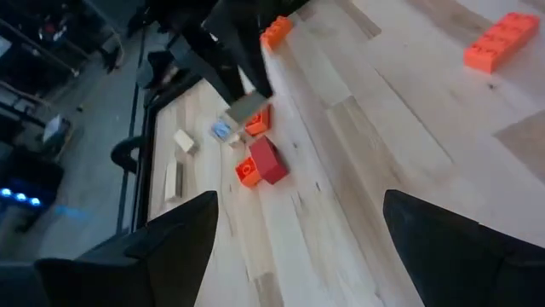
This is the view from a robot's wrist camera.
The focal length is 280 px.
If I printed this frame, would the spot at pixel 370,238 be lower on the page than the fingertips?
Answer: Yes
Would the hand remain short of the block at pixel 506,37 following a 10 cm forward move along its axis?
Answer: Yes
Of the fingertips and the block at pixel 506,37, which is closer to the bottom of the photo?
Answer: The fingertips
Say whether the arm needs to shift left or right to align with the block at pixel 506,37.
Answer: right
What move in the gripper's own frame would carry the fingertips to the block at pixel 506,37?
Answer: 23.0 cm right, 7.4 cm up, 21.3 cm forward
